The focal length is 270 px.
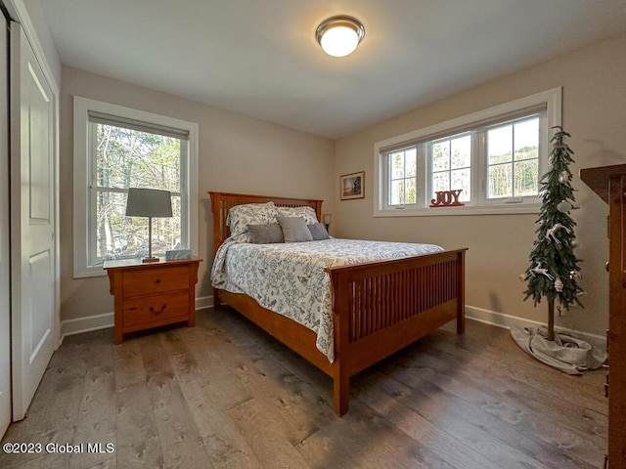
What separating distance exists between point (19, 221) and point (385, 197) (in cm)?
347

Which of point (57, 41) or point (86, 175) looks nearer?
point (57, 41)

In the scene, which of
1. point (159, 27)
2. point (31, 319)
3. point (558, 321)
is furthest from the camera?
point (558, 321)

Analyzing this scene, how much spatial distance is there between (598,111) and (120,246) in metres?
4.35

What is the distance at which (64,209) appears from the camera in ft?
7.88

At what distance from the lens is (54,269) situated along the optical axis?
211 centimetres

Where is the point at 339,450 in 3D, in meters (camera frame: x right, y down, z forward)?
(0.12, 0.95, 1.19)

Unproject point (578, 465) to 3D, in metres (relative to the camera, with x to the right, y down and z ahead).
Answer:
(1.09, 0.95, 1.10)

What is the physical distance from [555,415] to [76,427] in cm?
240

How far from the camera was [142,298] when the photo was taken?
234cm

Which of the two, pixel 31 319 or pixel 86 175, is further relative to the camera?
pixel 86 175

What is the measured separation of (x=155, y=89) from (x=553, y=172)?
12.2 ft

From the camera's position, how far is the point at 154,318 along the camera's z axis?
7.84 ft

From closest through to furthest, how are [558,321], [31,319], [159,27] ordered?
[31,319], [159,27], [558,321]

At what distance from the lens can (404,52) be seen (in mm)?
2201

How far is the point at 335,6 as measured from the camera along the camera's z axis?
1.75 m

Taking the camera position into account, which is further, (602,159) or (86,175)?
(86,175)

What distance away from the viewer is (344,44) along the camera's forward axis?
77.0 inches

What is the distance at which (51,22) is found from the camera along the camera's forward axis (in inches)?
75.5

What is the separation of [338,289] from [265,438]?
765mm

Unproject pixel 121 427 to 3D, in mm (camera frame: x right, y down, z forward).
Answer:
(-931, 941, 1315)

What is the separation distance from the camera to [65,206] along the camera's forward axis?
94.8 inches

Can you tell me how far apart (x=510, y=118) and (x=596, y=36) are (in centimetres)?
71
